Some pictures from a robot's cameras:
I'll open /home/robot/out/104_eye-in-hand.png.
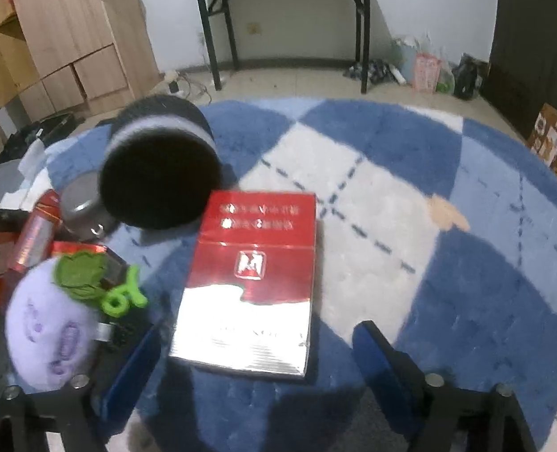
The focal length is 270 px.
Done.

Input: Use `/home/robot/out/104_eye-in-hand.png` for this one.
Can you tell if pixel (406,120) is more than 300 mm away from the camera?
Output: Nope.
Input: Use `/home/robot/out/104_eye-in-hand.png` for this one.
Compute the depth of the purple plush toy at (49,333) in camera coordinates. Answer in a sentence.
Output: It's about 84 mm away.
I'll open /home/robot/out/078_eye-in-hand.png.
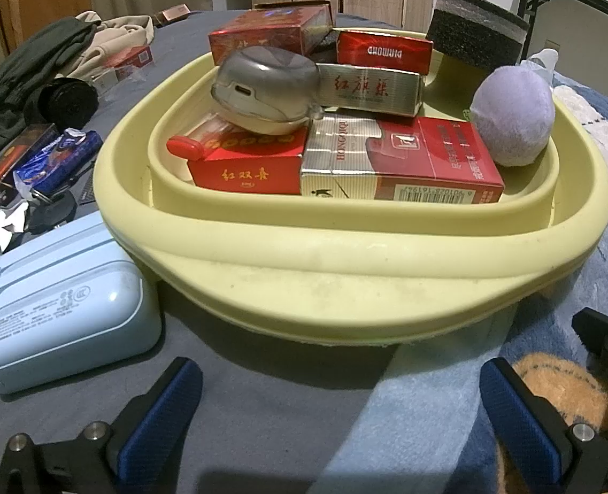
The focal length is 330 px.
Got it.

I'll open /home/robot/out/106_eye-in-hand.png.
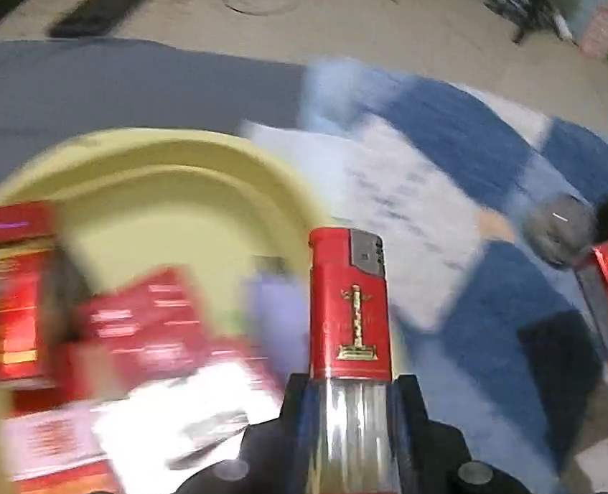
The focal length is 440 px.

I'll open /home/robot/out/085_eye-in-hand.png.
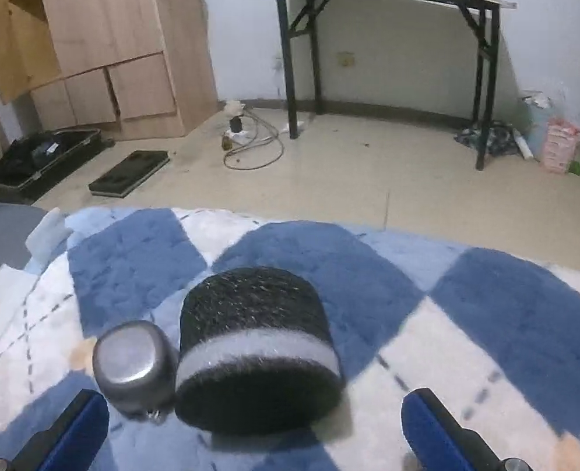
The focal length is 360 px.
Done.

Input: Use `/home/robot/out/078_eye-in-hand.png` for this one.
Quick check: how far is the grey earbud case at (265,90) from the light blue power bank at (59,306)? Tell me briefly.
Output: Approximately 114 mm.
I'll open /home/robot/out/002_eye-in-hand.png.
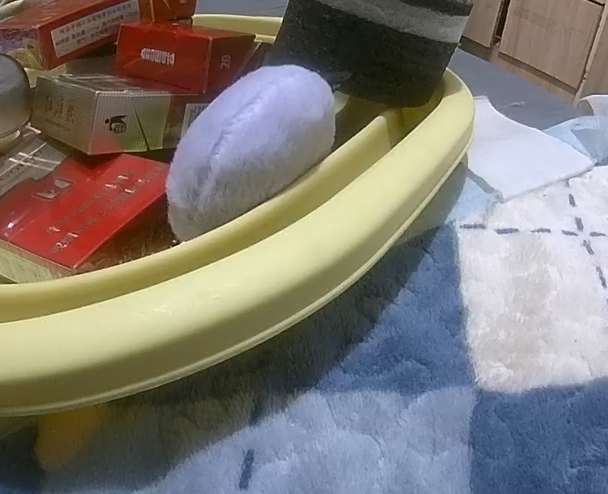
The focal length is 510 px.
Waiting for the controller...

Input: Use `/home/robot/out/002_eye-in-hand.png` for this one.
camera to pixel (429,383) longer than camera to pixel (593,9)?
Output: Nope.
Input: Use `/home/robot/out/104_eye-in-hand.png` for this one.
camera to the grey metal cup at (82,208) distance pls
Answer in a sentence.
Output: That's 163 mm.
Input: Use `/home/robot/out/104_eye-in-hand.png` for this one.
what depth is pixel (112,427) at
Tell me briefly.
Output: 54 mm, roughly.
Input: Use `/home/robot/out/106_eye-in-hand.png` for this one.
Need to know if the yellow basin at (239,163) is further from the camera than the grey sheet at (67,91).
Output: Nope.
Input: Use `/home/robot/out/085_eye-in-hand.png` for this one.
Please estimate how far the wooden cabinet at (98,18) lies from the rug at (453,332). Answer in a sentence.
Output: It's about 2099 mm.
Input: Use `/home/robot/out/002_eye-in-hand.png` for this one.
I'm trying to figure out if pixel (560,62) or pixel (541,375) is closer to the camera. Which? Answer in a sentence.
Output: It's pixel (541,375).
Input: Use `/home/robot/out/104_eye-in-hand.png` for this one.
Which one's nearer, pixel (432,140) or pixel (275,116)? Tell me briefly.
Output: Pixel (432,140), by the look of it.
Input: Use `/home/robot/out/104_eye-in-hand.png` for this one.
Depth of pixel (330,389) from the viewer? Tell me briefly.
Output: Around 116 mm.
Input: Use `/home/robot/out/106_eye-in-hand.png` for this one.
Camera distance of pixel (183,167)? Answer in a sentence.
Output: The depth is 272 mm.
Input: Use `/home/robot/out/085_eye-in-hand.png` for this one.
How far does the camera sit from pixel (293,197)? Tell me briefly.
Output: Looks like 1317 mm.
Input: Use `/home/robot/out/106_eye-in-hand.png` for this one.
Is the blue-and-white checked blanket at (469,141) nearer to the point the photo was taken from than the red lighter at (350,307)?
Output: Nope.
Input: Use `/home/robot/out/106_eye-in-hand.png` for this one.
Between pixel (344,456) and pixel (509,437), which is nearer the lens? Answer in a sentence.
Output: The nearer one is pixel (344,456).
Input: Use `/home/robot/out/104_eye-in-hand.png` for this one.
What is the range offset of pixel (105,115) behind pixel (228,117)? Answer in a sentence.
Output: Pixel (105,115) is 1339 mm farther back.
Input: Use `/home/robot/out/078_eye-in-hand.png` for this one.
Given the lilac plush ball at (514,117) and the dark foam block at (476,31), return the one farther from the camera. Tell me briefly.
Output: The dark foam block.
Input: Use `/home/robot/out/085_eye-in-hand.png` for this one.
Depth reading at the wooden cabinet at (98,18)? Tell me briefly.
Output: Looks like 1505 mm.
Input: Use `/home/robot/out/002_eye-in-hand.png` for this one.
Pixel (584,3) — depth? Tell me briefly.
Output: About 1477 mm.
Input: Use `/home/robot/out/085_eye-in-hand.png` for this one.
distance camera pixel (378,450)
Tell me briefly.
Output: Maybe 158 mm.
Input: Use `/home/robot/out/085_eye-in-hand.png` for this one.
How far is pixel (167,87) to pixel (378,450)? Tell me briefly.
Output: roughly 1911 mm
